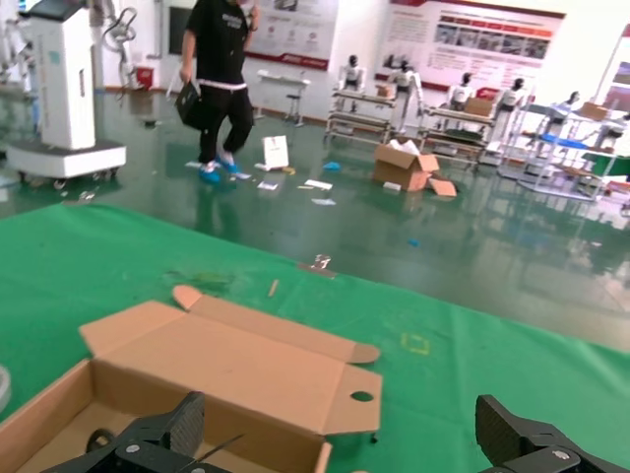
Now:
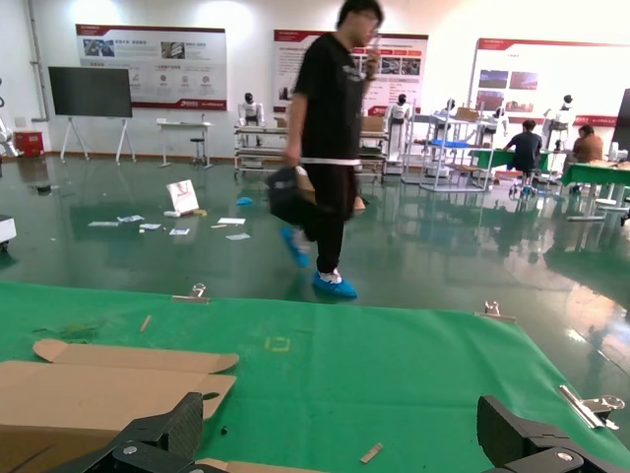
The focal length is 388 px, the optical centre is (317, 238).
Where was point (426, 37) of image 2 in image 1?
[562, 17]
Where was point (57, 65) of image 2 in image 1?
[178, 6]
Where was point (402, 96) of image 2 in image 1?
[519, 80]
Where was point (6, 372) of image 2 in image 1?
[152, 315]
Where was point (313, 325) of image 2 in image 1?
[451, 330]
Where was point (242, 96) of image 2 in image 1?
[346, 58]
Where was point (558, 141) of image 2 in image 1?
out of view
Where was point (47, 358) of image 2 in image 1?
[184, 306]
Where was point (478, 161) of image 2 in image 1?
[593, 166]
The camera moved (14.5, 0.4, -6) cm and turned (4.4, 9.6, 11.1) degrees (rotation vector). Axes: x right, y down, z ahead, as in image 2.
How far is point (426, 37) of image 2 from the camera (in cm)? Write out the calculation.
In image 1: (562, 17)
Lens distortion: small
With the camera's turn undone = (562, 17) rotated by (-4.4, -9.6, -11.1) degrees = (434, 37)
Parallax in x = 434 - 426 = 8 px, too small to triangulate
Estimated depth ≈ 634.4 cm
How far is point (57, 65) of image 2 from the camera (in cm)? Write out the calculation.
In image 1: (178, 6)
Lens distortion: small
With the camera's turn undone = (178, 6) rotated by (-4.4, -9.6, -11.1) degrees = (64, 65)
Parallax in x = 64 - 57 = 7 px, too small to triangulate
Estimated depth ≈ 634.9 cm
